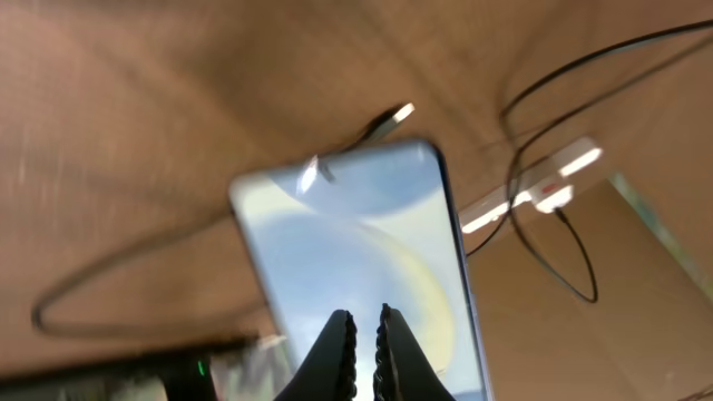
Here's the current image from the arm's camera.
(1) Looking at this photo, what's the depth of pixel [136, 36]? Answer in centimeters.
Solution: 13.3 cm
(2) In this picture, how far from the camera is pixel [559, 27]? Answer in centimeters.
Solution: 24.1 cm
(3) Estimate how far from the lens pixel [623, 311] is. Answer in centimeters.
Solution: 76.9 cm
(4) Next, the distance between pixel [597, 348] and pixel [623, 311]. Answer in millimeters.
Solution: 96 mm
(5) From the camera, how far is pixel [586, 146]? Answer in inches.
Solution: 18.5 in
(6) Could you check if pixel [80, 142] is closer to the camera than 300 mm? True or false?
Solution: True
